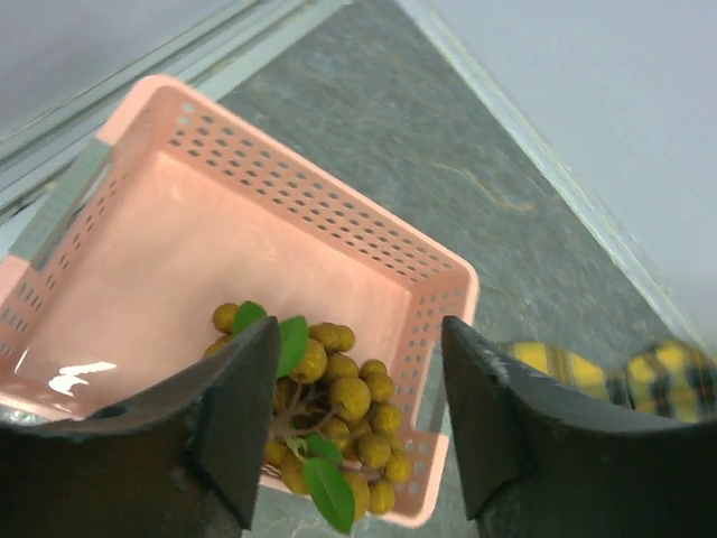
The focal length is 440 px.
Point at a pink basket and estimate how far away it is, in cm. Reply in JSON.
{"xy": [205, 213], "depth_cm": 35.1}
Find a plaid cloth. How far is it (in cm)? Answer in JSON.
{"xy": [668, 380], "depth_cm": 64.4}
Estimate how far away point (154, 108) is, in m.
0.289
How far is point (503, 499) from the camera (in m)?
0.083
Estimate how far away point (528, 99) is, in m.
0.585
